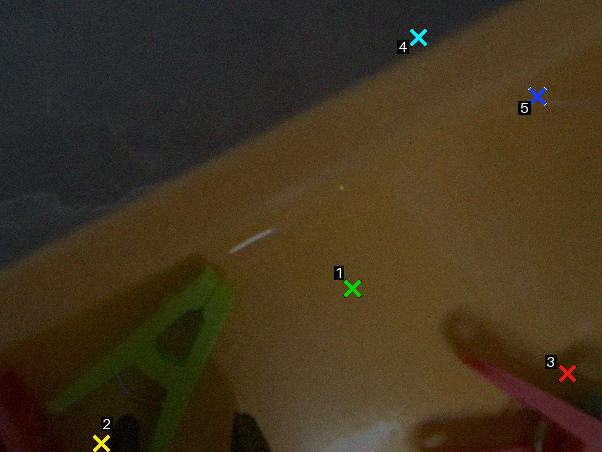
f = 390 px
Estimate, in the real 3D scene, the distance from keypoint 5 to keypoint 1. 64 mm
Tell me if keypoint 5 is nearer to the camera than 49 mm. Nope
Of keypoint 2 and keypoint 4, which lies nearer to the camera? Keypoint 2
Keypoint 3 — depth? 124 mm
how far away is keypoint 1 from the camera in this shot 106 mm
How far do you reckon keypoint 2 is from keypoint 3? 121 mm
